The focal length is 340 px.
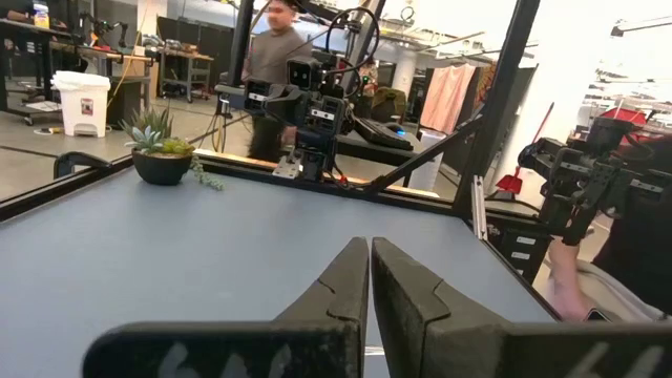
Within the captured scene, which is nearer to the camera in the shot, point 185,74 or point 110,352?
point 110,352

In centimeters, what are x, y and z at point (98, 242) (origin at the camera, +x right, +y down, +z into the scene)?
(-30.0, 6.2, 42.1)

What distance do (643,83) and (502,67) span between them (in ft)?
13.54

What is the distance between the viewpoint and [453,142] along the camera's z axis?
74.5 centimetres

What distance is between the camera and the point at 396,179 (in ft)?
2.50

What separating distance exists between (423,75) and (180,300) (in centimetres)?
516.1

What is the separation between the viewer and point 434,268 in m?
0.53

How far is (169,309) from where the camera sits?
0.34 metres

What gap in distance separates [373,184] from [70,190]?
555 mm

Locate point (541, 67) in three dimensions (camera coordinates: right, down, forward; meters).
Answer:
(2.441, -1.505, 4.071)

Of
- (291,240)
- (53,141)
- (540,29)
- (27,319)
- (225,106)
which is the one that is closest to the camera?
(27,319)

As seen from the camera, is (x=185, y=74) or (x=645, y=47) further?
(x=185, y=74)

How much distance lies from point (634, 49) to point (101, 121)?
5.75 metres

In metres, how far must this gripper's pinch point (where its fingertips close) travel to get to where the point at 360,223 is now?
0.54

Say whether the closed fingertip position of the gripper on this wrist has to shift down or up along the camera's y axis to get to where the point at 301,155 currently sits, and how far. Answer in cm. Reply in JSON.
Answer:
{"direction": "up", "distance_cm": 10.5}

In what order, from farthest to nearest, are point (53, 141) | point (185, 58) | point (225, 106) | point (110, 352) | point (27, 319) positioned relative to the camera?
point (185, 58), point (53, 141), point (225, 106), point (27, 319), point (110, 352)

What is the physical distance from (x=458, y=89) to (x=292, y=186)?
4.84 m

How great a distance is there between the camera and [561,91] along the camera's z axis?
3919 millimetres

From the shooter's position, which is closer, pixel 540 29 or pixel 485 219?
pixel 485 219

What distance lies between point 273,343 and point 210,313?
0.35 meters

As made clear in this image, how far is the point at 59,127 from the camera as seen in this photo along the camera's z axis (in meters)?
3.69

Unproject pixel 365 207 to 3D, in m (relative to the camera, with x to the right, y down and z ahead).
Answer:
(0.058, 0.032, 0.730)

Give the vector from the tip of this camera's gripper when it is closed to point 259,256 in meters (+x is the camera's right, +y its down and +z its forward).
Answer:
(-0.118, 0.069, 0.355)

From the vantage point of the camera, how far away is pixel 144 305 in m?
0.34

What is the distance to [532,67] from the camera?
163.40 inches

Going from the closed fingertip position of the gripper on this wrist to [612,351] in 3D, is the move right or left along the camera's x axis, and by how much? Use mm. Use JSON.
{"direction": "right", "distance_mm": 19}

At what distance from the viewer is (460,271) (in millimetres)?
541
